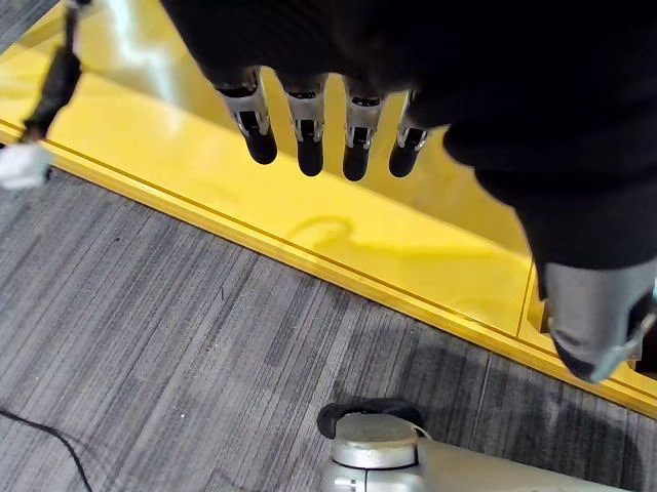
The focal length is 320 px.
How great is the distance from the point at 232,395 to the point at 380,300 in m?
0.305

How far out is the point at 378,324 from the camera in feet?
1.923

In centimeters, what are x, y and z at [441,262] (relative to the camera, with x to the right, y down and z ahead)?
(14.2, -0.2, 42.6)

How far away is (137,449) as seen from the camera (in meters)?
0.492

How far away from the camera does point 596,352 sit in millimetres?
74

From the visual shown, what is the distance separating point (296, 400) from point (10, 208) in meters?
0.614

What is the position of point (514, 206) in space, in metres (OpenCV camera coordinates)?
(0.035, -0.011, 0.063)

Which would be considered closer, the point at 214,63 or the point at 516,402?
the point at 214,63

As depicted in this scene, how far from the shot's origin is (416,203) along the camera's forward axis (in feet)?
1.474

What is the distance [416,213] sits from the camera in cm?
44.4

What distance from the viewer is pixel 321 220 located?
0.426 meters

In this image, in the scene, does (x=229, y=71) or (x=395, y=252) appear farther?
(x=395, y=252)

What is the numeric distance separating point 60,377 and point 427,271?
58.8cm

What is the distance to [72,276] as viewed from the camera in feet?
1.792

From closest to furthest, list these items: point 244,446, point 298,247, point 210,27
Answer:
point 210,27, point 298,247, point 244,446

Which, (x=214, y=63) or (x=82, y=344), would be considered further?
(x=82, y=344)

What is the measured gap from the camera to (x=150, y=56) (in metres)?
0.460

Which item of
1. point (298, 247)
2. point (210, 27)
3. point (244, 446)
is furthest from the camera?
point (244, 446)

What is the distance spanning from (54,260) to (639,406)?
0.937 m

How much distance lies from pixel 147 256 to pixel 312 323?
1.035 feet

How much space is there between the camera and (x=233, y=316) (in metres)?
0.562

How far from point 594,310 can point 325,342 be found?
0.523 meters

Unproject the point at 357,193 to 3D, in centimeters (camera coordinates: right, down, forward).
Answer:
(3.1, -9.9, 44.3)
